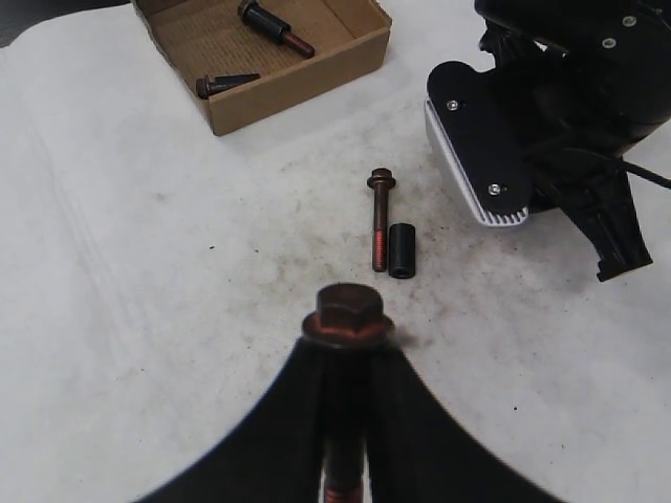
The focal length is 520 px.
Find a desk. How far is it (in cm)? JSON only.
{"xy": [156, 314], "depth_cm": 31.9}
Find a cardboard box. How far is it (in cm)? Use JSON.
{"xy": [303, 82], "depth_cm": 38.6}
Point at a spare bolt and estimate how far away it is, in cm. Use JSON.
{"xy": [380, 222], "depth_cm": 34.8}
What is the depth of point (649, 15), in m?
0.20
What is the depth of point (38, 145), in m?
0.37
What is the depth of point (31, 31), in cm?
42.1
